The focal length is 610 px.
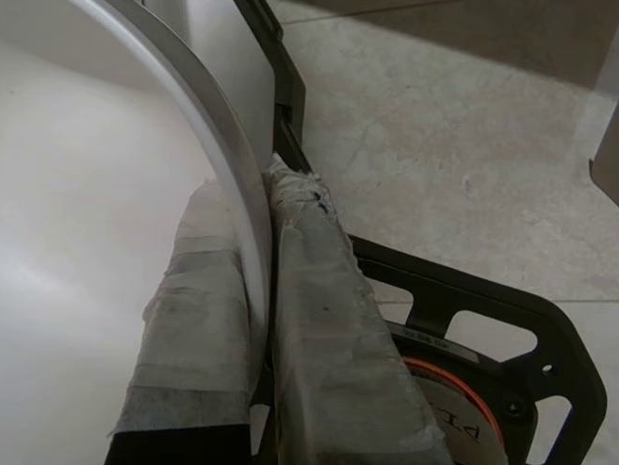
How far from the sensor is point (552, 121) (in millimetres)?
665

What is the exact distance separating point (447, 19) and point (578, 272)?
0.310 meters

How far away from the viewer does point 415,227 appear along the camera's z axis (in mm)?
726

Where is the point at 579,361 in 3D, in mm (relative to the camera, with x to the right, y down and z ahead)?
(108, 53, 270)

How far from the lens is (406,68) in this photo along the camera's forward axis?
2.173ft

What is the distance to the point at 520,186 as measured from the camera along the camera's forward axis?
2.273ft

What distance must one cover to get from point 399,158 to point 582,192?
7.39 inches

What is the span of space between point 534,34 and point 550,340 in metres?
0.453

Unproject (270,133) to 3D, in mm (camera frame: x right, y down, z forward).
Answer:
(-31, -77, 476)

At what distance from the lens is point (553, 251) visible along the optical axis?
28.16 inches

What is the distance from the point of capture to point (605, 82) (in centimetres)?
64.5

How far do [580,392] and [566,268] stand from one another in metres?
0.479

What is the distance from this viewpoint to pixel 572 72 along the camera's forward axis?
64.5 cm

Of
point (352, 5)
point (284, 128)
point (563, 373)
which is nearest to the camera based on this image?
point (563, 373)

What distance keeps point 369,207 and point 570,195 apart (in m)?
0.205

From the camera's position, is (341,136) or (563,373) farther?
(341,136)

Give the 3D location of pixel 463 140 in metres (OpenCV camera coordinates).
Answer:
(0.160, -0.099, 0.682)

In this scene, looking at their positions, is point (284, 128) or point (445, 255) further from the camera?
point (445, 255)

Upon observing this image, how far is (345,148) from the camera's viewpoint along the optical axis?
2.299 feet

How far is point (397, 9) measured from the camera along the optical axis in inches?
25.29

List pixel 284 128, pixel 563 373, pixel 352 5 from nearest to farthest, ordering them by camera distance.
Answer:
pixel 563 373, pixel 284 128, pixel 352 5

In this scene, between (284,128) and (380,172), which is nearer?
(284,128)

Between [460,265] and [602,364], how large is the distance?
19.6cm
